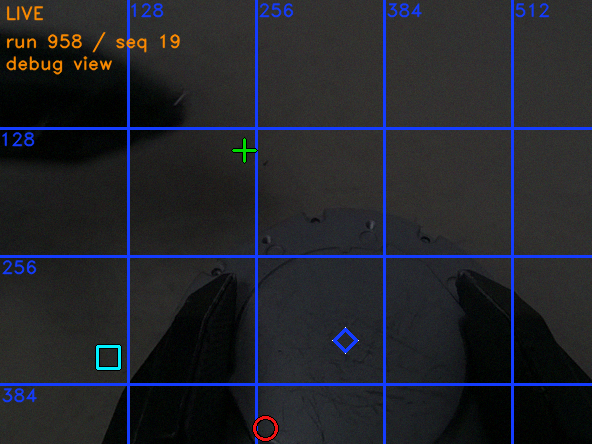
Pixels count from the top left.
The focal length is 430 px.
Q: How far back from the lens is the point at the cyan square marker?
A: 4.5 in
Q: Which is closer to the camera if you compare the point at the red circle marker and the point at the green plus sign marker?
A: The point at the red circle marker
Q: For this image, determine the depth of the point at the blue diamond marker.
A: 3.7 in
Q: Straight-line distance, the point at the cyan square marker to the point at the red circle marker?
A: 2.2 in
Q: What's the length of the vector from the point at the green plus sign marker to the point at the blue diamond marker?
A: 4.0 in
